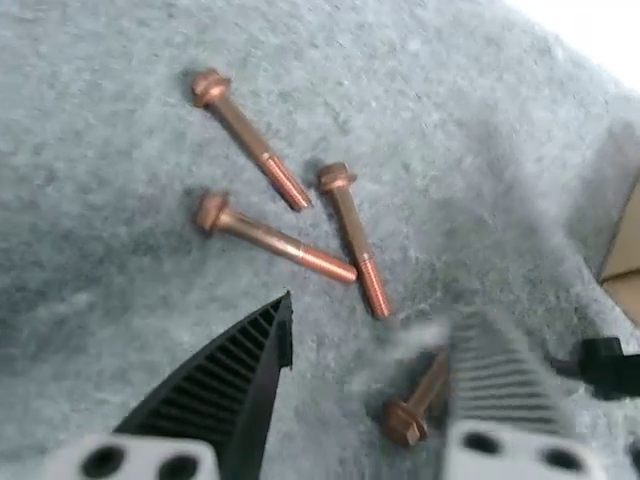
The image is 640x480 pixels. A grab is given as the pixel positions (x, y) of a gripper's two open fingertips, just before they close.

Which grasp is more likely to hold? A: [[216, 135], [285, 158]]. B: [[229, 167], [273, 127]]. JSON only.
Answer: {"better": "B", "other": "slips"}

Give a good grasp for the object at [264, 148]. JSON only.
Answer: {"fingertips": [[227, 165], [275, 130]]}

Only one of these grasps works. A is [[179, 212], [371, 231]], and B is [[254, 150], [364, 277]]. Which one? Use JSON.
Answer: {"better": "A", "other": "slips"}

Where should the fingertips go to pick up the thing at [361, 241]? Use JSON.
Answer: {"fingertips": [[274, 283], [338, 156]]}

